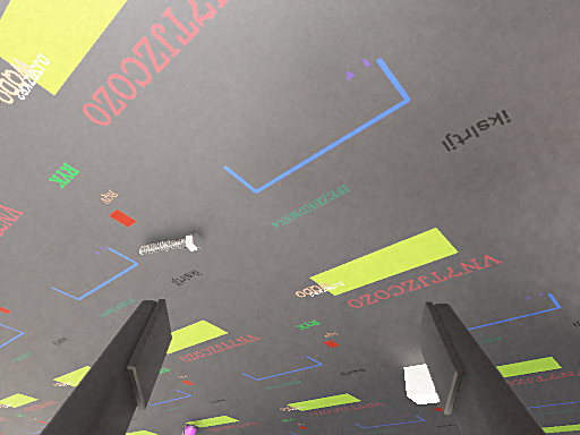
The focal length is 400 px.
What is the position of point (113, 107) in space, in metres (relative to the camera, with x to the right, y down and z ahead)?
(-0.075, -0.047, 0.169)

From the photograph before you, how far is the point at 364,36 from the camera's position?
0.138m

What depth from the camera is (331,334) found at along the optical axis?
0.318 metres

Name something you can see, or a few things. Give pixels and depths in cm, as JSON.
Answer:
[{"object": "cube", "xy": [419, 385], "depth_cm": 33.8}, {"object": "bolt", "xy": [188, 240], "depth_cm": 22.6}]

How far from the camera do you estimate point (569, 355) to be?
310 millimetres

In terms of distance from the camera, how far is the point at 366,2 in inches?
5.12

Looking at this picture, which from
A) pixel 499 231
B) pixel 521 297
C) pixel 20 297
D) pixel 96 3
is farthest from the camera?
pixel 20 297

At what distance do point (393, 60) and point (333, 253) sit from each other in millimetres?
121

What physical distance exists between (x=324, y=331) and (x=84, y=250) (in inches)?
7.24

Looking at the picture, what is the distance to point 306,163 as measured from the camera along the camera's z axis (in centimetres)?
18.4

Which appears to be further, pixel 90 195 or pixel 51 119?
pixel 90 195

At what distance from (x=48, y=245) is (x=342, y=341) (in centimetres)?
22.7

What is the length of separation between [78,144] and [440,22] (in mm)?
163

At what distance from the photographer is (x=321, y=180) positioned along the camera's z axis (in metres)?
0.192

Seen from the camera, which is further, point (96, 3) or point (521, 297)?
point (521, 297)

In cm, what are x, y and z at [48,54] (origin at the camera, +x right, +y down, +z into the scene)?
(-9.4, -6.3, 15.4)

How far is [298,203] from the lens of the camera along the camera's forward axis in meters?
0.205

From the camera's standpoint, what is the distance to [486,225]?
8.12 inches
